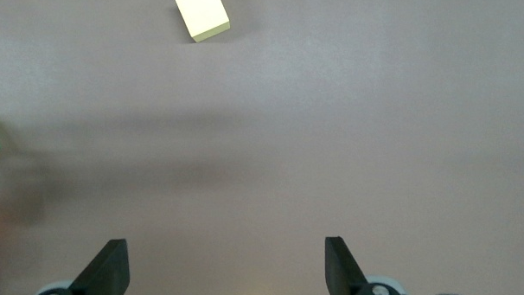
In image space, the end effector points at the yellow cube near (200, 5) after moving up.
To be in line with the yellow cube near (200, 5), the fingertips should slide 5.7 cm left.
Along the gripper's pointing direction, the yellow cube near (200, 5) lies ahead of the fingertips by 34.2 cm.
